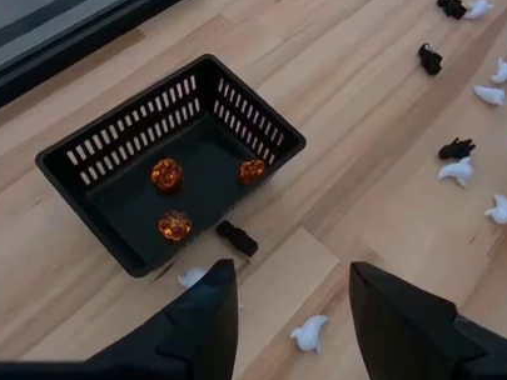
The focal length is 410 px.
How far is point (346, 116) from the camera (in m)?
0.384
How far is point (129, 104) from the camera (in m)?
0.296
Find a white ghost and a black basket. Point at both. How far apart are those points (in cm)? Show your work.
White ghost: at (304, 335), depth ≈ 28.6 cm
Black basket: at (198, 120), depth ≈ 35.6 cm
Offset across the image ≈ 18.9 cm
Depth offset = 35.6 - 28.6 = 7.0 cm
Distance = √(offset across the image² + depth offset²) = √(18.9² + 7.0²) = 20.2 cm
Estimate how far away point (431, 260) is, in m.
0.333
